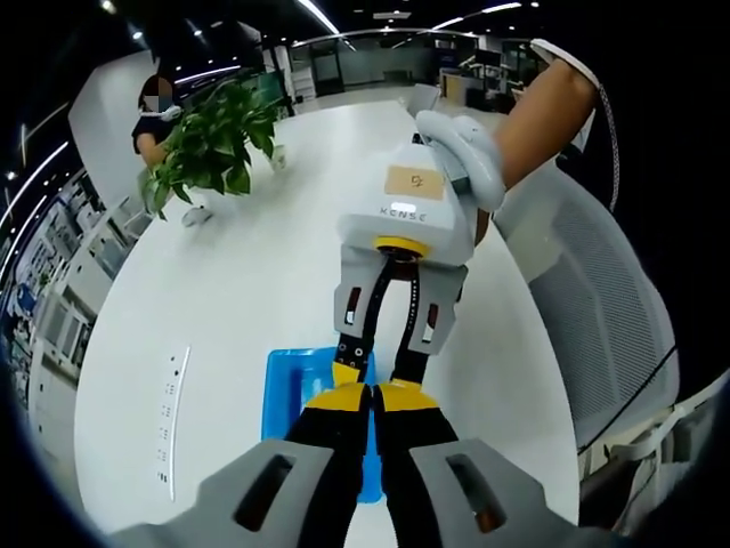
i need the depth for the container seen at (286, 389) 26.0 centimeters
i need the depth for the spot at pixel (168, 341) 32.7 centimeters
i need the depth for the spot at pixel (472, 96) 365.0 centimeters
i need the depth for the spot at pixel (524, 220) 37.7 centimeters
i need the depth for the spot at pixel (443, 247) 10.2 centimeters
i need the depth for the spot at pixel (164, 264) 48.1 centimeters
